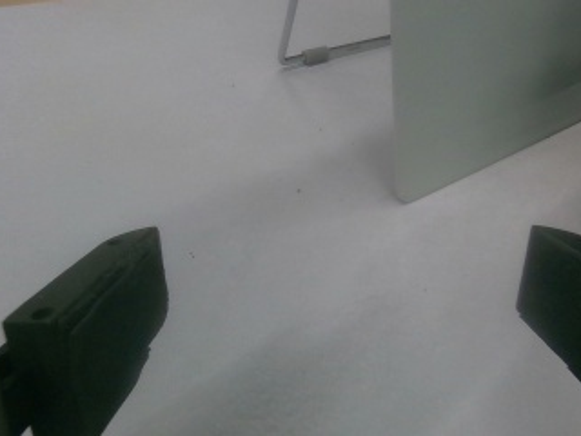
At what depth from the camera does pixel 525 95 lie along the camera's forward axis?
20.6cm

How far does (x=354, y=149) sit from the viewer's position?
221mm

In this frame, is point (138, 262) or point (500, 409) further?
point (500, 409)

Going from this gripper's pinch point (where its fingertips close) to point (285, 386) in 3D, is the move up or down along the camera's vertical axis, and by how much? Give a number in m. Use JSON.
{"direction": "down", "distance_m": 0.048}

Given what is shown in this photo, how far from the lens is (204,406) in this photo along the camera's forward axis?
0.125m

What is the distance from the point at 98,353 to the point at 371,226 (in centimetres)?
13.6

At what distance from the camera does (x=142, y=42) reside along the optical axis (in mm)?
300

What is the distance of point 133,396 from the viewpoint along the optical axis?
0.126 m

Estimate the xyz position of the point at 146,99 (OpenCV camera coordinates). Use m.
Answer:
(-0.090, -0.074, 0.248)

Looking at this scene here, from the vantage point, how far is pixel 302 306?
151 millimetres

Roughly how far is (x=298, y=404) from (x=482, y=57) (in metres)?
0.167

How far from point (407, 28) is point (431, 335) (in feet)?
0.384

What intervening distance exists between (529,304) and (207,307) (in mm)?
107

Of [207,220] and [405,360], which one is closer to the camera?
[405,360]

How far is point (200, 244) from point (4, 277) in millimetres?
74

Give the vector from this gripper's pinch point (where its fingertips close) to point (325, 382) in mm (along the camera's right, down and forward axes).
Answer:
(-1, 48, 19)

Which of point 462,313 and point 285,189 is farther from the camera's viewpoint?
point 285,189

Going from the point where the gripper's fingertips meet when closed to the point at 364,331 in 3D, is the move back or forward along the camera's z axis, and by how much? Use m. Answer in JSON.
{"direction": "forward", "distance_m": 0.032}

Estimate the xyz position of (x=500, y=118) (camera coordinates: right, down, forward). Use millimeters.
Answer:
(110, -52, 202)

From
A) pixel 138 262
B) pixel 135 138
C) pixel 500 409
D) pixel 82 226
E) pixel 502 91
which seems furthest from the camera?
pixel 135 138

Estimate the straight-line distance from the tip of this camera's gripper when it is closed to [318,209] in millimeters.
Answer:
75

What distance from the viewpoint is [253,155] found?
0.214m

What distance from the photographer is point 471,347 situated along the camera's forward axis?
14.2 centimetres

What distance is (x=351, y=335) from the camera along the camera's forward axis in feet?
0.472

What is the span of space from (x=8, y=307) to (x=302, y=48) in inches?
10.21

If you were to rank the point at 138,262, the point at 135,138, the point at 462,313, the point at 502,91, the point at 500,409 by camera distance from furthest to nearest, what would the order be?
the point at 135,138, the point at 502,91, the point at 462,313, the point at 500,409, the point at 138,262

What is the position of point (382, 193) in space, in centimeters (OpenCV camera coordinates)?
(4.6, -1.2, 19.6)
